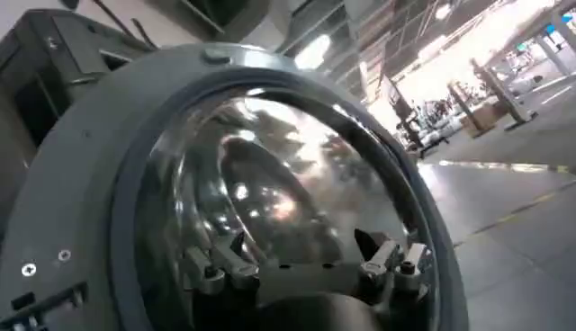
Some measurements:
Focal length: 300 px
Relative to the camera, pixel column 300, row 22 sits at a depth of 571.1 centimetres.
